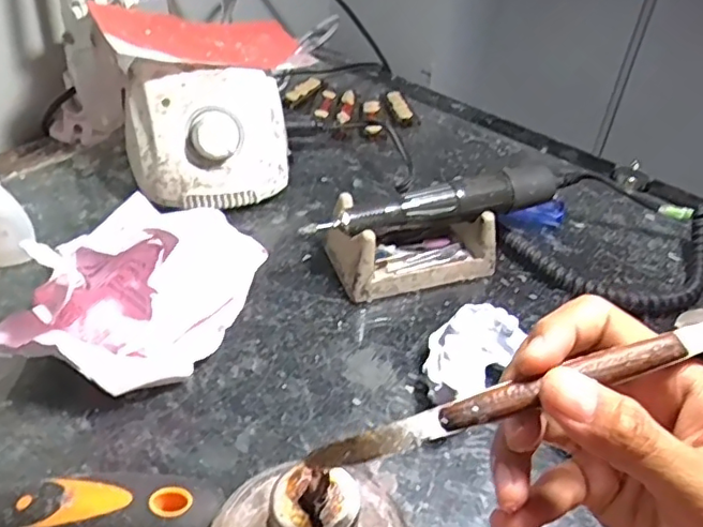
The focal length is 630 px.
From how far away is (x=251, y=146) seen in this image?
0.429m

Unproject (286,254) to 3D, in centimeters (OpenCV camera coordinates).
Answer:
(-4.2, -0.6, 41.5)

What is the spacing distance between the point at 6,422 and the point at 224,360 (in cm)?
10.5

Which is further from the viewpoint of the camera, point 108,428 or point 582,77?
point 582,77

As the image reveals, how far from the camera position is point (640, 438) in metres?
0.178

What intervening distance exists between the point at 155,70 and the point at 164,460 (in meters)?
0.261

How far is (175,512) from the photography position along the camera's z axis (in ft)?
0.814

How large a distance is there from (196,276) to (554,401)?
0.790 feet

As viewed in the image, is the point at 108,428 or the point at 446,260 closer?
the point at 108,428

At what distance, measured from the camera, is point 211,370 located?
1.109 ft

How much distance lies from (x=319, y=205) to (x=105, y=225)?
0.146 metres

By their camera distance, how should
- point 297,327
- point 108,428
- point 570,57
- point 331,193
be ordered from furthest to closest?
point 570,57, point 331,193, point 297,327, point 108,428

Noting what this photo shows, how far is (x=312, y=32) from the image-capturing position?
658 millimetres

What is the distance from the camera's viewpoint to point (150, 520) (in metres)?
0.245

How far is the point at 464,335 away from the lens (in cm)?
33.4

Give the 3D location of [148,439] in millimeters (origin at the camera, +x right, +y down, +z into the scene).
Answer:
(-97, 84, 304)

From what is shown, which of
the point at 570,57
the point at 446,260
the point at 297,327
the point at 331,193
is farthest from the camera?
the point at 570,57

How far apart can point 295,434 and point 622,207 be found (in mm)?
322

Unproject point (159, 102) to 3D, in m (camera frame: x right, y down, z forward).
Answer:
(-0.125, -0.105, 0.417)

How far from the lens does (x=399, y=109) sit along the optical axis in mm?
570

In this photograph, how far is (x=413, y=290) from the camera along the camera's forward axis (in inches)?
15.50

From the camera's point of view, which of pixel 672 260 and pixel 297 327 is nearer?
pixel 297 327

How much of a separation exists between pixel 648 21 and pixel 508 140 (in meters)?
0.313
